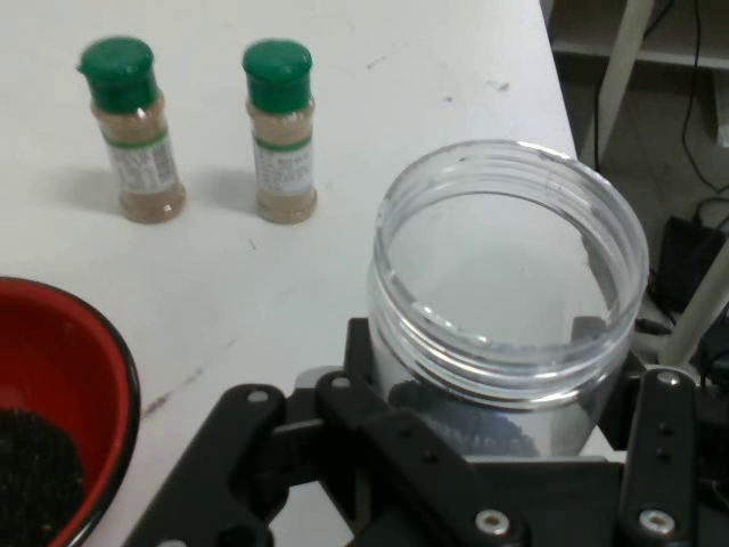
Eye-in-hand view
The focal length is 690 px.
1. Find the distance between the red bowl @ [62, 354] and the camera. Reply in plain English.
Around 30.6 centimetres.
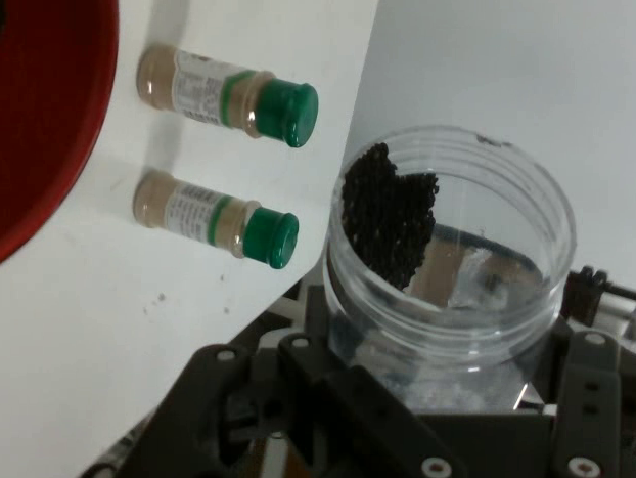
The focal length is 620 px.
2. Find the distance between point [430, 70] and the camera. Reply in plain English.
Around 91.4 centimetres.
